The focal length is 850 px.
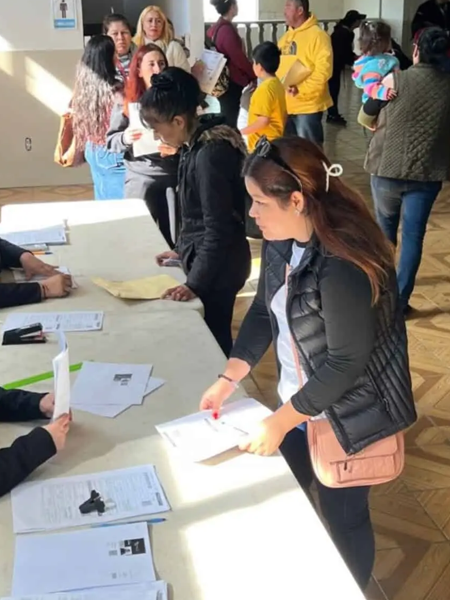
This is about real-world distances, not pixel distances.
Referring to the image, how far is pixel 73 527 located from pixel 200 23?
660 centimetres

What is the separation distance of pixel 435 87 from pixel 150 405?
2.66 metres

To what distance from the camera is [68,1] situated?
7335 millimetres

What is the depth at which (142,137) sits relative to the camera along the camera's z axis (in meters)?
3.91

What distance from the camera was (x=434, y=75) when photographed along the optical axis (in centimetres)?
407

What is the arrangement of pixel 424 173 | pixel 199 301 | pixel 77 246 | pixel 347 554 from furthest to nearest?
1. pixel 424 173
2. pixel 77 246
3. pixel 199 301
4. pixel 347 554

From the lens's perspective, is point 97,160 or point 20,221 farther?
point 97,160

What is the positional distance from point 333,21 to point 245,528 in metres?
15.9

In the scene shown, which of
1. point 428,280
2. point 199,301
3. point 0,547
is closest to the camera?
point 0,547

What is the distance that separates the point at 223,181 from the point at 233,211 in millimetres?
127

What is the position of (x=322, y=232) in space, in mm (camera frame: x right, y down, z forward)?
(203, -140, 1762)

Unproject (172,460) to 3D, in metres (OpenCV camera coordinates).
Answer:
(-0.11, 0.34, 1.81)

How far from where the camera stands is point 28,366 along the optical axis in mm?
2316

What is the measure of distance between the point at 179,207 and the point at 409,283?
192cm

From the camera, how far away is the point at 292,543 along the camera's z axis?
1.52 m

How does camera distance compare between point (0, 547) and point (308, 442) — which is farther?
point (308, 442)

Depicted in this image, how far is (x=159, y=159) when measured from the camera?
3999 millimetres

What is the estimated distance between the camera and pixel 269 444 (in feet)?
5.91

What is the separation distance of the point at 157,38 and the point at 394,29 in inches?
437

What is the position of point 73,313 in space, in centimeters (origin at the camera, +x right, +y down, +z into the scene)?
(-48, 4, 266)

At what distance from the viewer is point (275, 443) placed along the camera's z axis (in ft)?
5.93

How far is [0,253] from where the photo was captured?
120 inches

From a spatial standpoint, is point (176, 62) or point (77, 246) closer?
point (77, 246)
